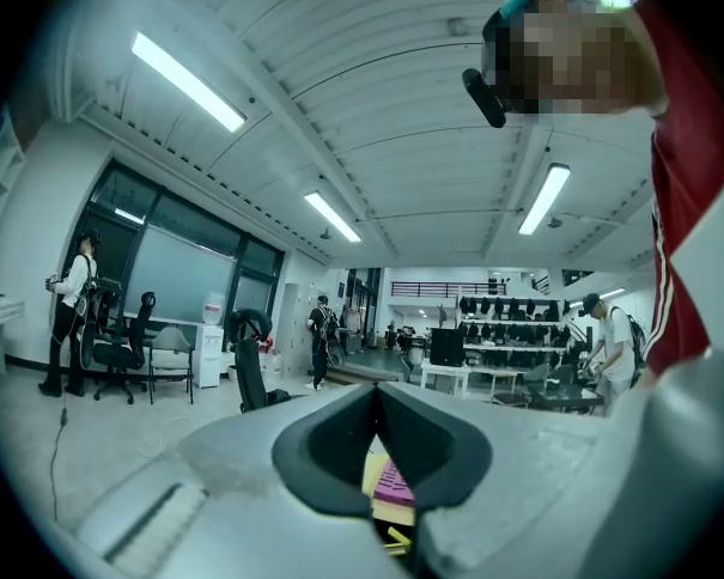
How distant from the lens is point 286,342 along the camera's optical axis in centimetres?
313.8

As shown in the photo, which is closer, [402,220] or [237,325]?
[237,325]

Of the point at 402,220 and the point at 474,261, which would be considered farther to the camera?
the point at 474,261

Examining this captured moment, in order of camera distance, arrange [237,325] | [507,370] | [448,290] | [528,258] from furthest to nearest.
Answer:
1. [448,290]
2. [528,258]
3. [507,370]
4. [237,325]

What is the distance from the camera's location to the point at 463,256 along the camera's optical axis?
331.6 cm

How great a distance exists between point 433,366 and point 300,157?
295.8cm

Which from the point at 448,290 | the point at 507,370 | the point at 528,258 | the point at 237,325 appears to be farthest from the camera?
the point at 448,290

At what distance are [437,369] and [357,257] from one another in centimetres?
296.0

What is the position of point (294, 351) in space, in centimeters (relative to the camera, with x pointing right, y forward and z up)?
(-127.3, 322.8, -116.4)

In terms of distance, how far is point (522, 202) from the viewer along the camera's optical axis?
5.522 ft

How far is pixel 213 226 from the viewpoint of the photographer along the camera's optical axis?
245.6 cm

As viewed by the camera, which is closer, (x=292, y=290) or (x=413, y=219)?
(x=413, y=219)

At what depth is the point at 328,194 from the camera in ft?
7.59

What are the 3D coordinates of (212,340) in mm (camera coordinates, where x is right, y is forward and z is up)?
(-2027, 2018, -681)

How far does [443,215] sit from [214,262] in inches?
144.88

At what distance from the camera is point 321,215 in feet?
9.37

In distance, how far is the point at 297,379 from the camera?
10.090ft

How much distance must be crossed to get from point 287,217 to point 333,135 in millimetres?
1856

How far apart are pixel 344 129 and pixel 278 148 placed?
779 millimetres

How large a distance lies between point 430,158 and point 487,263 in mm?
2536

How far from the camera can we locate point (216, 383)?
6.553ft

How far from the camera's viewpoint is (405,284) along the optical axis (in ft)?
17.32

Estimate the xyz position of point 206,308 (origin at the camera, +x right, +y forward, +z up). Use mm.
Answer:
(-2093, 2016, -245)
